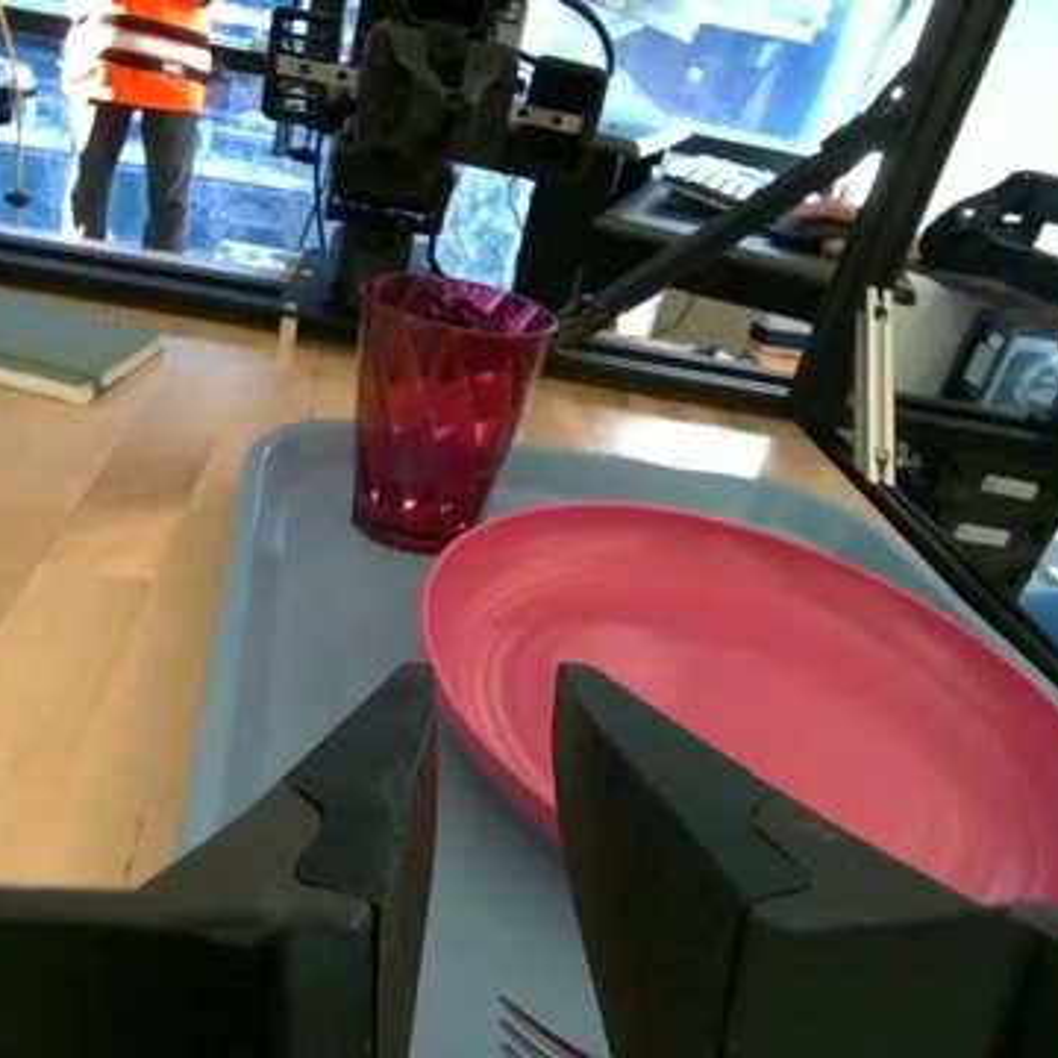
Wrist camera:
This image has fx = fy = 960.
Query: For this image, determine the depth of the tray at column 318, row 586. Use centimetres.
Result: 43.1 centimetres from the camera.
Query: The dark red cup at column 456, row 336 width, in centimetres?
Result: 7.3 centimetres, roughly.
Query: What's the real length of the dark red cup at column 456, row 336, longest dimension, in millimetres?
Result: Probably 130 millimetres.
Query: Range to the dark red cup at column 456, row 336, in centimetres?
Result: 40.1 centimetres, roughly.
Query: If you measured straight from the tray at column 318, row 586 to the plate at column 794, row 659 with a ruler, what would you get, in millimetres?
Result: Around 221 millimetres, point to point.
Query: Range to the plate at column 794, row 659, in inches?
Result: 17.2 inches or so.
